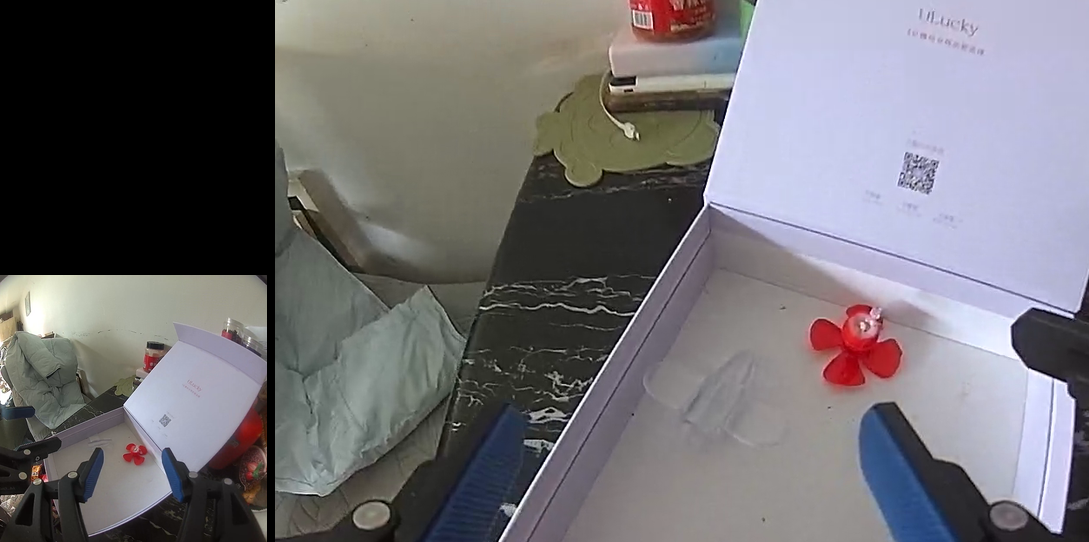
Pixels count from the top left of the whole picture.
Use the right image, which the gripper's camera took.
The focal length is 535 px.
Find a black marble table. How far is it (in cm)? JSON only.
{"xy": [545, 303], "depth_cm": 33.8}
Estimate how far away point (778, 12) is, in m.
0.285
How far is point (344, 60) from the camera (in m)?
0.488
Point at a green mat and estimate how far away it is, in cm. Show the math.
Position in the image: (615, 130)
Edges: (535, 141), (695, 109)
Span in the image = sqrt((695 - 535)^2 + (141 - 109)^2) = 163 px
Physical span ≈ 14.4 cm
Depth = focal length * physical span / span in the image = 535 * 14.4 / 163 = 47.3 cm
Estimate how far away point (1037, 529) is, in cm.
6.4
